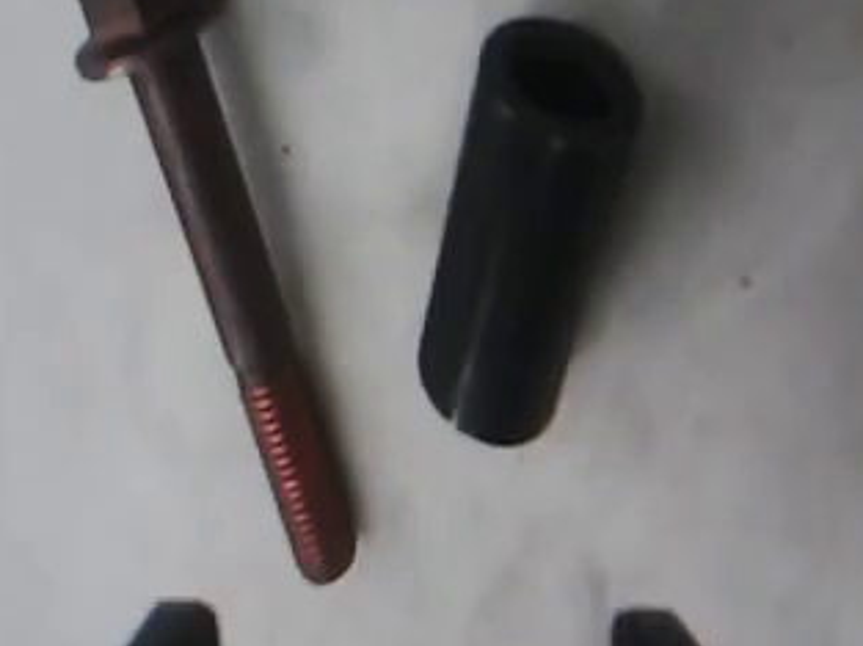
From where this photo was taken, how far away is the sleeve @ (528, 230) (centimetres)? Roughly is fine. 12 cm
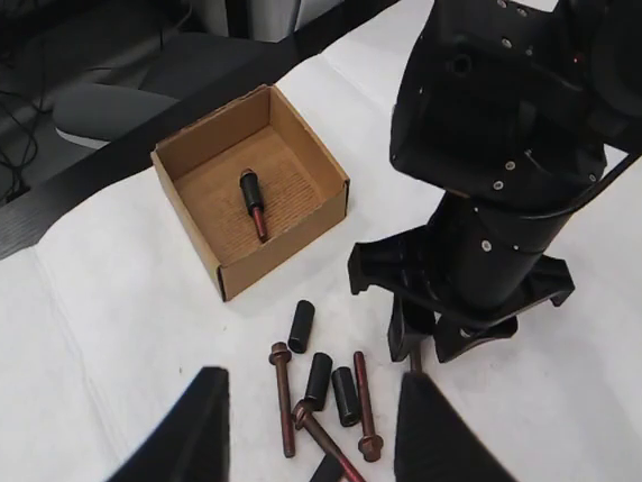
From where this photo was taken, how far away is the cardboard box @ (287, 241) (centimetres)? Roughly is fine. 45 cm
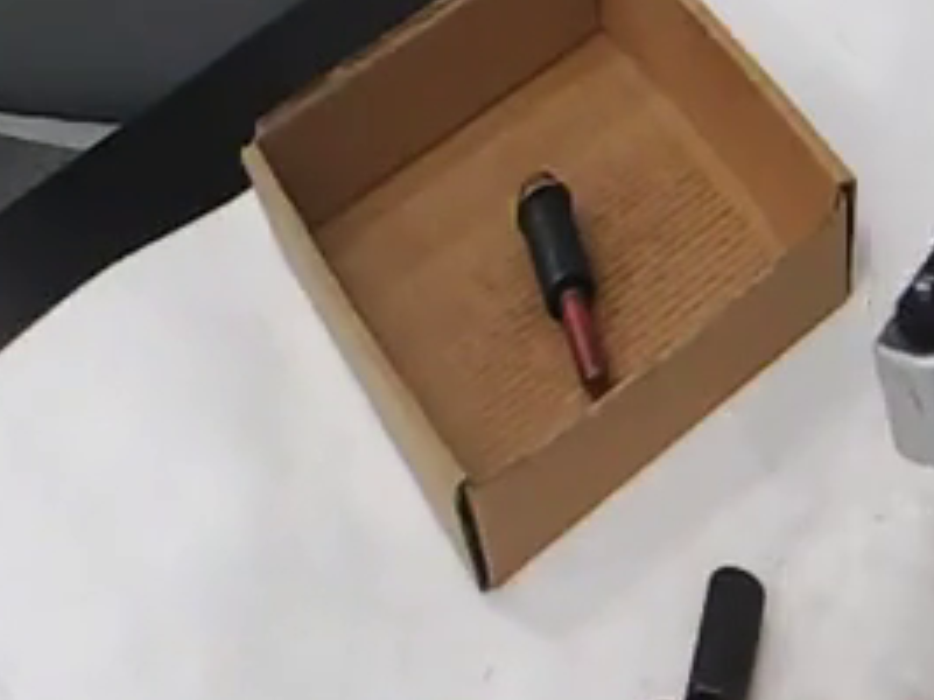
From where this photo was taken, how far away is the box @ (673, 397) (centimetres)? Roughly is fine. 46 cm
